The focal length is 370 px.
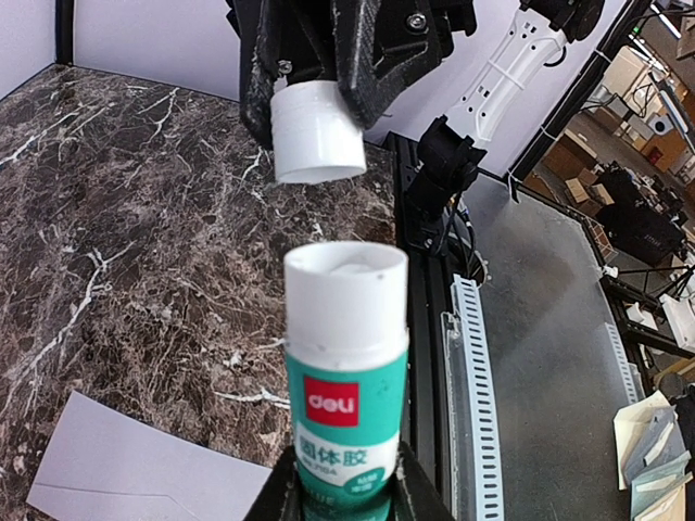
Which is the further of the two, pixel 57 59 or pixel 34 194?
pixel 57 59

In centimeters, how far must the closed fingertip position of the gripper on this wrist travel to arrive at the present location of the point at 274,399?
24.3

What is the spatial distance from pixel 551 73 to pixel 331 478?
2.484 feet

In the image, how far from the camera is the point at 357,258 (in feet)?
0.217

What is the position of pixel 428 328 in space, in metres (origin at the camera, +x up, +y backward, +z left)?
(-0.078, -0.431, -0.107)

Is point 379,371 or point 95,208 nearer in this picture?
point 379,371

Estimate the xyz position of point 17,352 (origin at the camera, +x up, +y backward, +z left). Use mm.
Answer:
(-82, -245, 291)

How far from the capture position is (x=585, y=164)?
2.934 meters

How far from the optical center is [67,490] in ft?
0.655

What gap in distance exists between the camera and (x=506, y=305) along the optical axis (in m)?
0.503

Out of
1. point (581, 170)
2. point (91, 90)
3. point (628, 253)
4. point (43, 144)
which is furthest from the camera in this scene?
point (581, 170)

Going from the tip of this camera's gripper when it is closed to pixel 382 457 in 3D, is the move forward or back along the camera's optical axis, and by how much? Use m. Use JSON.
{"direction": "back", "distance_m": 0.024}

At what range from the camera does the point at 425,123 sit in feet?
2.274

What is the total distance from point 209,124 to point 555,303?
0.636 metres

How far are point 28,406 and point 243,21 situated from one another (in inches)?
13.05

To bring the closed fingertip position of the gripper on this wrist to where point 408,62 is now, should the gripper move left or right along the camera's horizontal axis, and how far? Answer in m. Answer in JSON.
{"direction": "right", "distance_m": 0.020}

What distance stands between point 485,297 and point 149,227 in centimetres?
44.5

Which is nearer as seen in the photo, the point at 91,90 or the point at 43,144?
the point at 43,144

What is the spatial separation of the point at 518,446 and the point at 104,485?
0.420 m

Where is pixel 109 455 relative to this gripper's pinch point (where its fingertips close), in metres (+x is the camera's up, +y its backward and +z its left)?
(-0.100, -0.140, 0.186)

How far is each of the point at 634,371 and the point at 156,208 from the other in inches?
32.52

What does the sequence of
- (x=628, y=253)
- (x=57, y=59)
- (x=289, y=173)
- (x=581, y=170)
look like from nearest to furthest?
(x=289, y=173), (x=57, y=59), (x=628, y=253), (x=581, y=170)

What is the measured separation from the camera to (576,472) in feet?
1.177

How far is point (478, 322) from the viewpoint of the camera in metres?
0.460

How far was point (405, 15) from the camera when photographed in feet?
0.360

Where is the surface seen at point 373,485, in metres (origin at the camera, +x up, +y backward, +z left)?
(-0.047, -0.068, -0.007)

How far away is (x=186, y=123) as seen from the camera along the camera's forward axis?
518 mm
